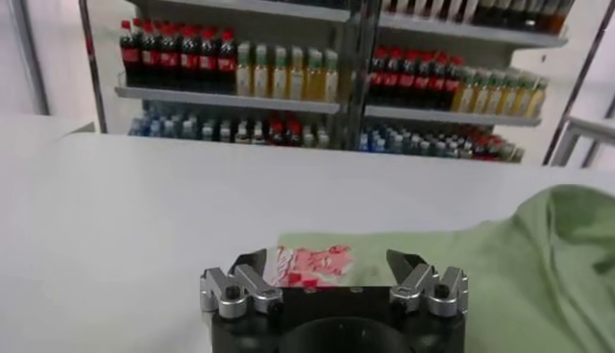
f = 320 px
point [459, 144] to point [513, 34] straight line (feet)	1.6
nearer of point [54, 39] and point [234, 220]	point [234, 220]
point [459, 144] range from camera (feet)	5.0
measured depth of point [480, 107] (feet)	4.7
point [412, 175] distance from viewpoint (feet)	1.7
